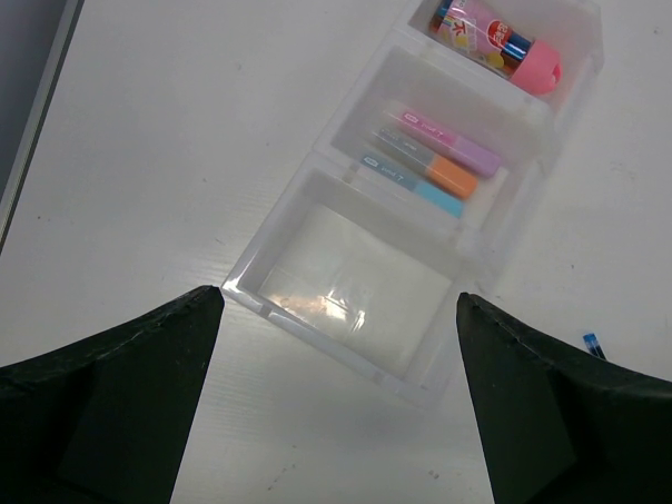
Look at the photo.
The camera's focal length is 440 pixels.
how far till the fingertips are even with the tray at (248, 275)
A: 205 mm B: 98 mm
B

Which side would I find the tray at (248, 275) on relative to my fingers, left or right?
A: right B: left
B

